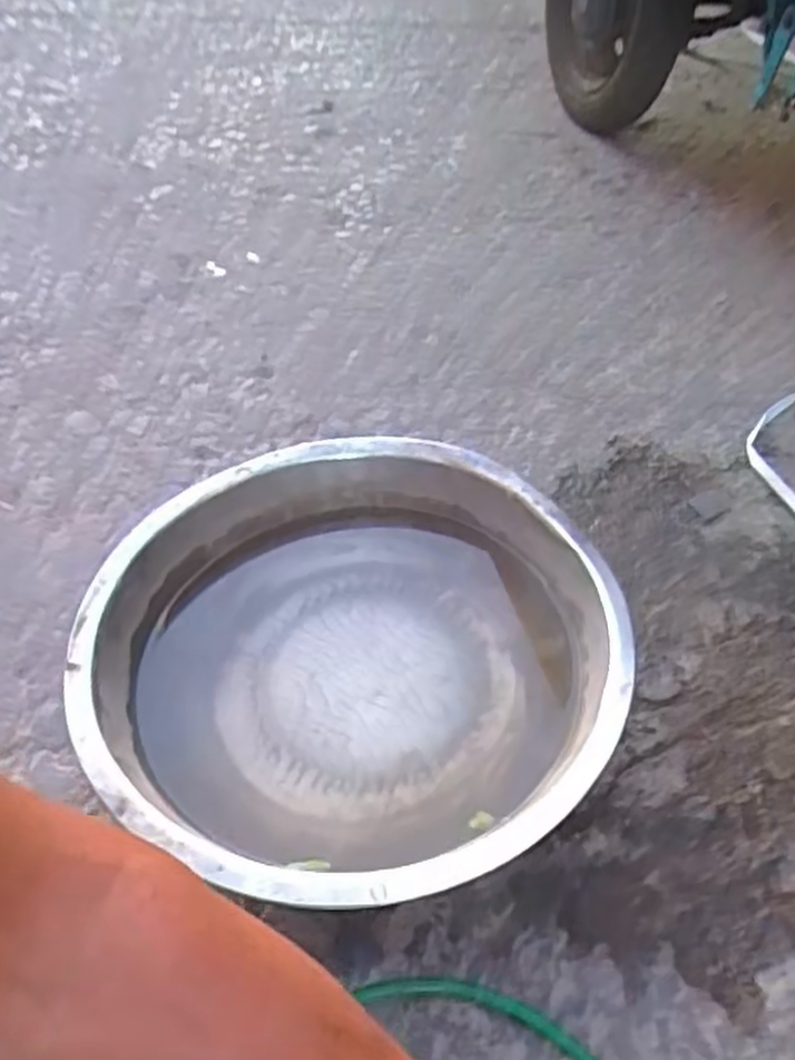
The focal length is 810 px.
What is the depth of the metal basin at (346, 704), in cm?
60.8
